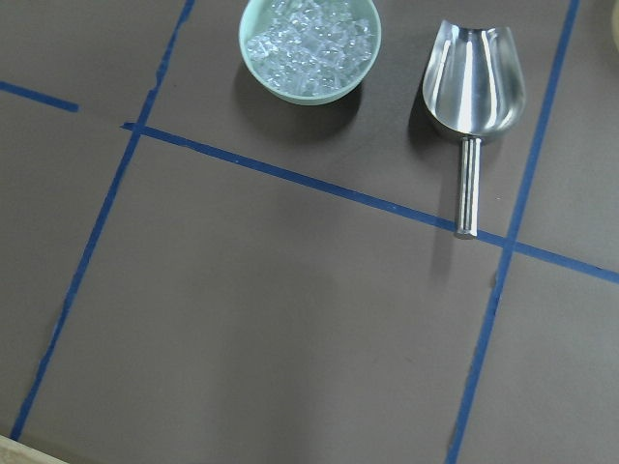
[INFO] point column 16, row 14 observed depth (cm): 50
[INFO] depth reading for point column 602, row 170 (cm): 45
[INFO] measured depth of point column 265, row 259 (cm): 45
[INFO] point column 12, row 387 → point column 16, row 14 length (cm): 41
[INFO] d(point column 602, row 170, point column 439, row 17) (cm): 23
